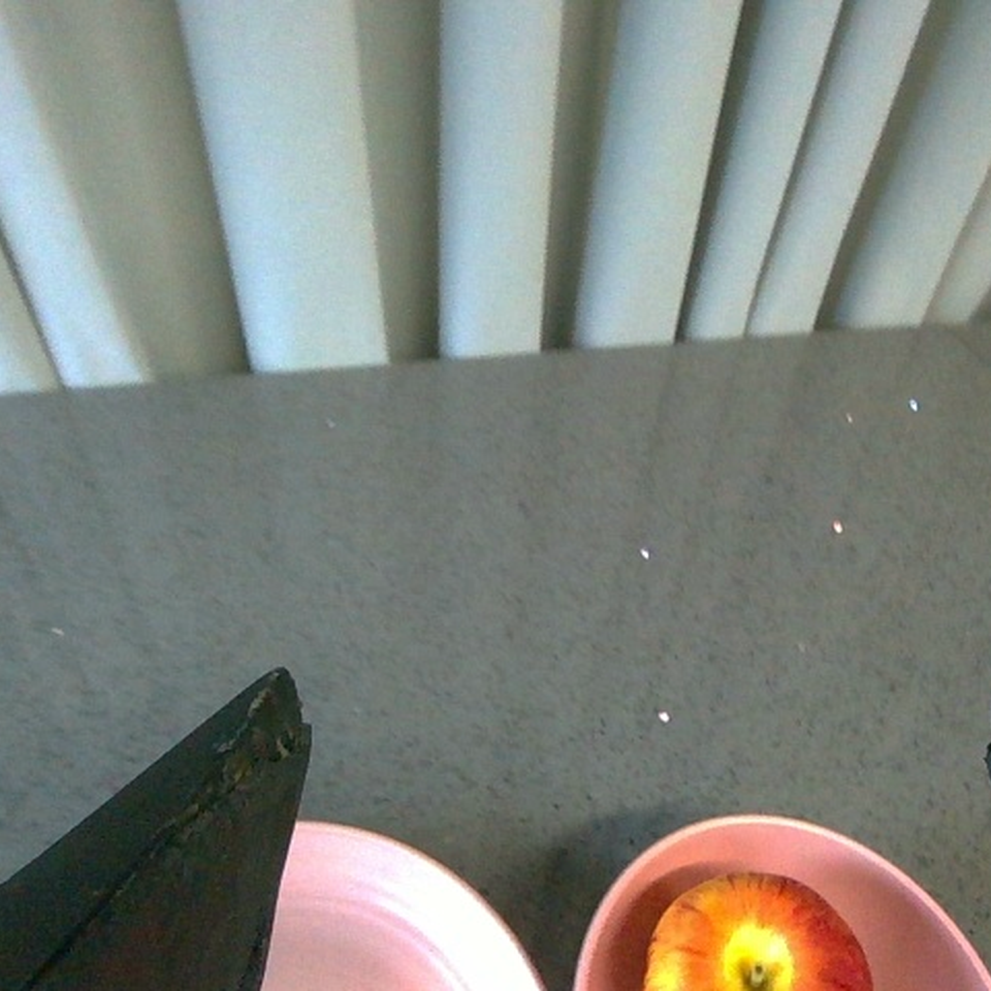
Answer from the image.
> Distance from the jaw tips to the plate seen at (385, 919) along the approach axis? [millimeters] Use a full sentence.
The along-axis distance from the fingertips to the plate seen at (385, 919) works out to 98 millimeters.
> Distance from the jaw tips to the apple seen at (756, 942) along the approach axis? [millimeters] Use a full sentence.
The along-axis distance from the fingertips to the apple seen at (756, 942) works out to 73 millimeters.
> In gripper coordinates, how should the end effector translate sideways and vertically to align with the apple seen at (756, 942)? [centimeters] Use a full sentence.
In the tool frame, pointing the fingers straight at the apple seen at (756, 942) calls for a shift of 5.2 centimeters right and 17.1 centimeters down.
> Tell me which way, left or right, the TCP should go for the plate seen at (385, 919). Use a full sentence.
To grasp the plate seen at (385, 919), the jaws have to slide left.
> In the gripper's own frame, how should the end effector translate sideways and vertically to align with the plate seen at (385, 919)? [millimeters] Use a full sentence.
The sideways and vertical offset from the gripper's axis to the plate seen at (385, 919) is 69 millimeters left and 197 millimeters down.
